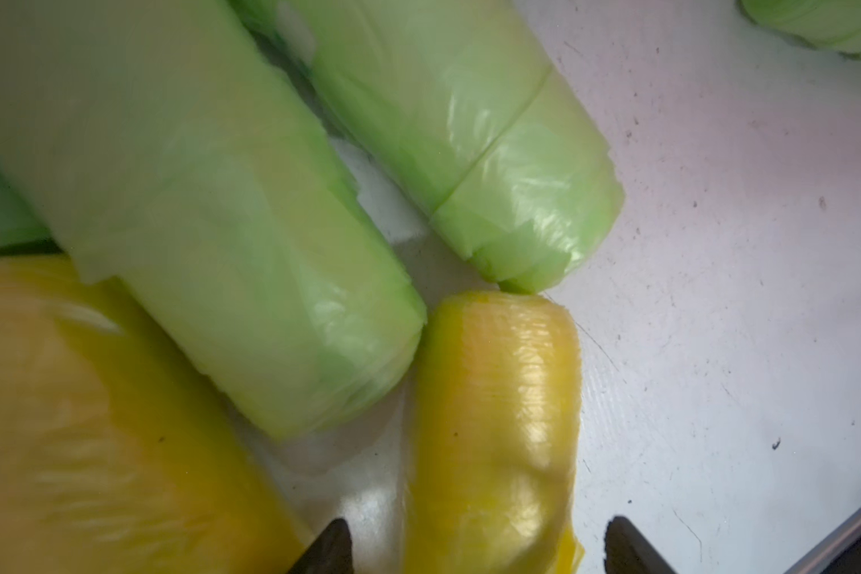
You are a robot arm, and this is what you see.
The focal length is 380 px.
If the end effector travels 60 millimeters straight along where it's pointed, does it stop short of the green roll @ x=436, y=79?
No.
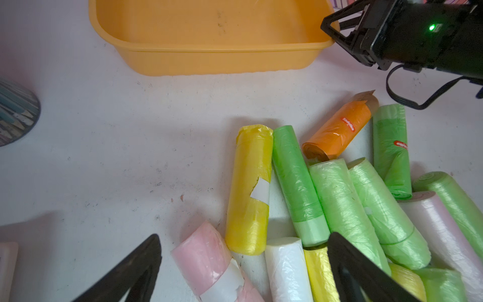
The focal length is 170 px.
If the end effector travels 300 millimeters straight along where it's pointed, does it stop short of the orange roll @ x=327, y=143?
No.
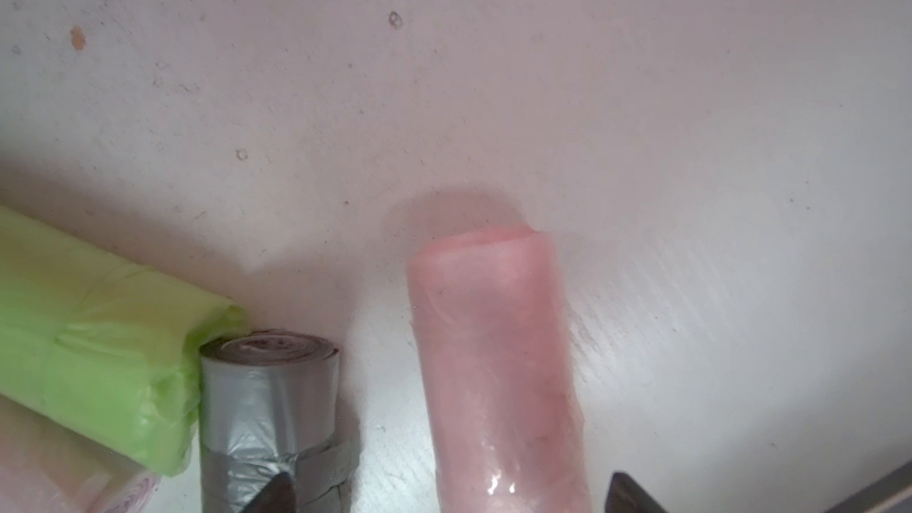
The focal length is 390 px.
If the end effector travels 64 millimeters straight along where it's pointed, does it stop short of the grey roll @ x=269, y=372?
No.
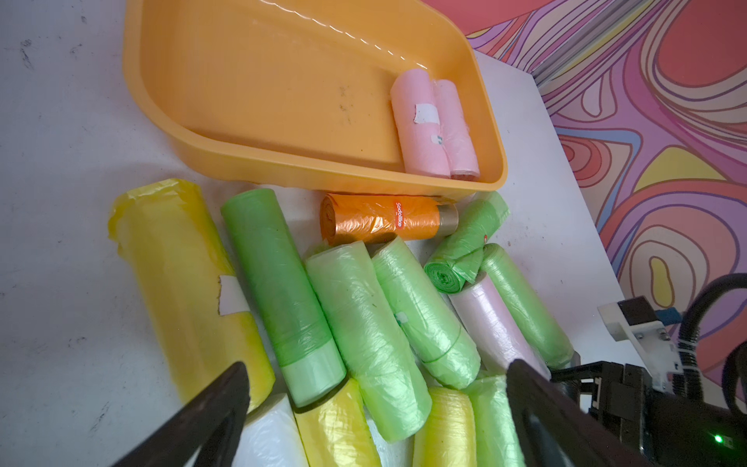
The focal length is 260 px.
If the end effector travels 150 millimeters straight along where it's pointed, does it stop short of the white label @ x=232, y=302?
No.
